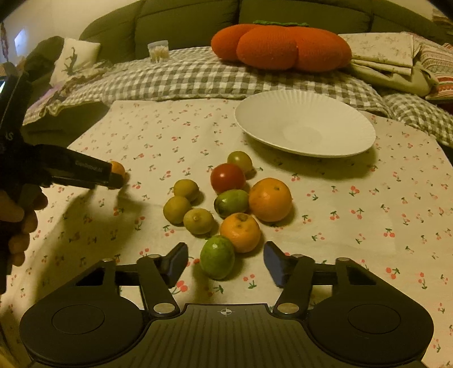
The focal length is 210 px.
Operator: Would the orange fruit at (269, 197) go between two walls 67 millimetres apart? Answer in JSON.
Robot: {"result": true}
Operator: How far apart are the white plate at (304, 123) and the orange pumpkin cushion at (268, 47) in real space, point to point? Give it in mm. Answer in JSON.
Robot: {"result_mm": 180}
